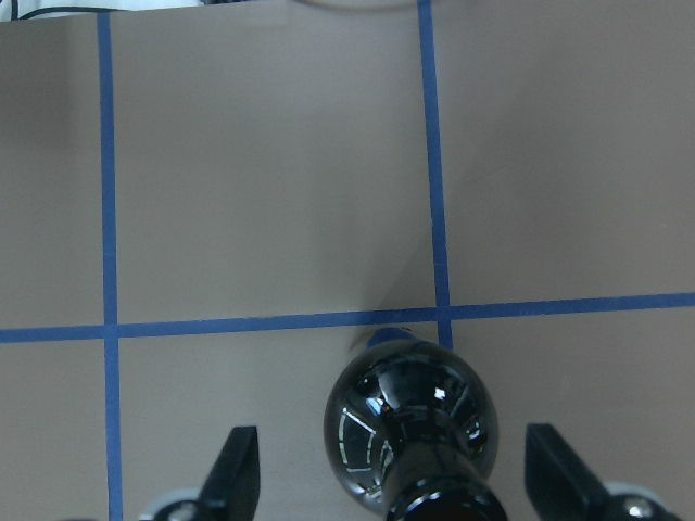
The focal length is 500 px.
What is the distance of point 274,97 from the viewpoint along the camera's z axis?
14.71 inches

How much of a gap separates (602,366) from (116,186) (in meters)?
0.38

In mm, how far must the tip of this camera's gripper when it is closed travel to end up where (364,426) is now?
32

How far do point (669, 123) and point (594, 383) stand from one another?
198mm

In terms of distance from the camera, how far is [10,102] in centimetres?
37.8

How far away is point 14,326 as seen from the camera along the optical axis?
0.37 meters

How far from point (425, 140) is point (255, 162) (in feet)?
0.41

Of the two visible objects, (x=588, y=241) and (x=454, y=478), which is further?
(x=588, y=241)

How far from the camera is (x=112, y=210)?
0.37 meters

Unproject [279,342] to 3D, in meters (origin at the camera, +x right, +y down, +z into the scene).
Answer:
(-0.053, 0.060, 0.363)

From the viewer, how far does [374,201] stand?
0.37 metres

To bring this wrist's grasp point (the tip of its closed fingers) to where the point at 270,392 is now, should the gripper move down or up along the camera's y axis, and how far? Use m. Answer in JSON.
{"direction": "down", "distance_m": 0.037}

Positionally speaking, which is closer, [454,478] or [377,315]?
[454,478]

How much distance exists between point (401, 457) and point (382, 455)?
0.103 feet

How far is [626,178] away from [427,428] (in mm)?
291

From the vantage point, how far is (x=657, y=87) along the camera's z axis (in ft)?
1.21

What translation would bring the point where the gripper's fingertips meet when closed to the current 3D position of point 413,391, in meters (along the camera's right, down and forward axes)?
(0.011, -0.008, 0.030)

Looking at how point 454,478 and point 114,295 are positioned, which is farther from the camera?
point 114,295

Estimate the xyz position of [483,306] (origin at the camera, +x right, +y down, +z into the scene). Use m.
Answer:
(0.094, 0.034, 0.361)

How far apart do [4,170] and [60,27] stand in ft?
0.38

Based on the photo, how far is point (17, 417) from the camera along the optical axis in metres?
0.36

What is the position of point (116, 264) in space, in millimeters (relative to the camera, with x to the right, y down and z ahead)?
(-173, 3, 369)

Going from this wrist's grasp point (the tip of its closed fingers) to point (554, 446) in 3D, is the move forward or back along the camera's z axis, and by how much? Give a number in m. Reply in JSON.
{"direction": "back", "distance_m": 0.027}

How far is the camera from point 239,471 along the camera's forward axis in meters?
0.12

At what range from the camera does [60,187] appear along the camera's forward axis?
0.37 metres
